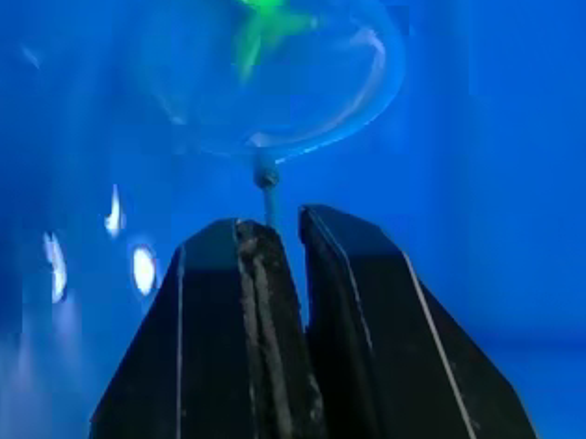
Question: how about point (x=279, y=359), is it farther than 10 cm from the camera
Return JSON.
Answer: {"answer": false}

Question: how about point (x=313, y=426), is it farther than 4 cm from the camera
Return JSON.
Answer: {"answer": true}

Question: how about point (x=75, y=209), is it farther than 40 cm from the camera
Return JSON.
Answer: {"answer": false}

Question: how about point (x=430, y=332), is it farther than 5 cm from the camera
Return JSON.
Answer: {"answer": true}

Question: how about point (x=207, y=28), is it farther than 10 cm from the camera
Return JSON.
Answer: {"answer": true}

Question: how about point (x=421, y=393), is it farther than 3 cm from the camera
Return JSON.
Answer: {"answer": true}

